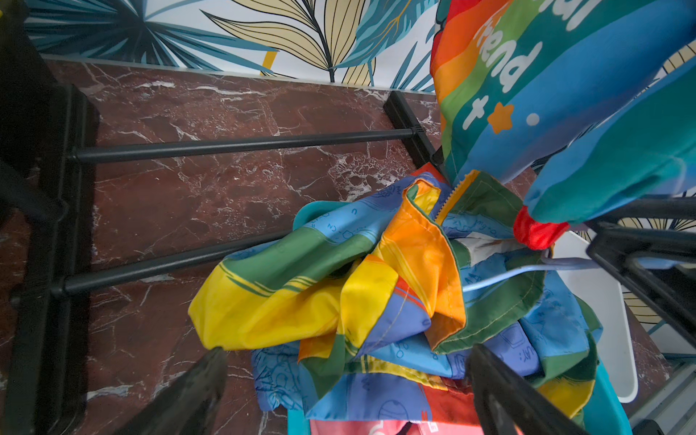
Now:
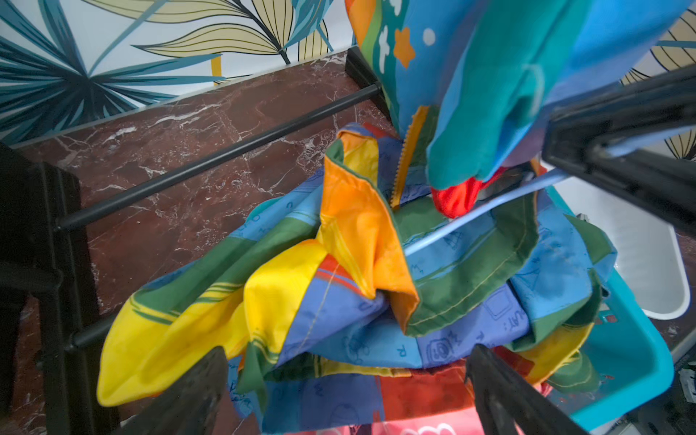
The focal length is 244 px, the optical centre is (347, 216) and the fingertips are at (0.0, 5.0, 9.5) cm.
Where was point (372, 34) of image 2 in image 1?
[461, 95]
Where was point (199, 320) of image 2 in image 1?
[285, 302]
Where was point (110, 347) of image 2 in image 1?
[209, 303]
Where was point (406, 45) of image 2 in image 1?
[505, 117]
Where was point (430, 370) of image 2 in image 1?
[462, 389]
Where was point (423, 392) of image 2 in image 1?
[460, 406]
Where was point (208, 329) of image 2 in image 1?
[289, 311]
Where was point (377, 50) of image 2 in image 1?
[467, 110]
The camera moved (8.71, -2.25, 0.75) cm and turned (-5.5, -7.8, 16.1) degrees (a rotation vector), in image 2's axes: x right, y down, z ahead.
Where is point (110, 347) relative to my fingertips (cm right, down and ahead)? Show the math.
In image 1: (209, 303)
Lens distortion: small
Corrected for the turn = (209, 303) rotated by (5.5, 7.8, -16.1) degrees = (276, 301)
Disparity in x = 276 - 110 = 166 px
Pixels from centre = 276 - 347 = -71 px
Depth = (focal length * move right - pixels from centre * move ahead) / disparity = (244 * 8.71 - (-71) * 0.75) / 166 = (2125.24 - (-53.25)) / 166 = 2178.49 / 166 = 13.1 cm
Right of the camera: about -12.8 cm
Down from the camera: about 6.6 cm
From the fingertips = (right, down, depth) - fingertips = (-12.8, 6.6, 13.1) - (0.0, 5.0, 9.5) = (-12.8, 1.6, 3.6) cm
Between the fingers? no
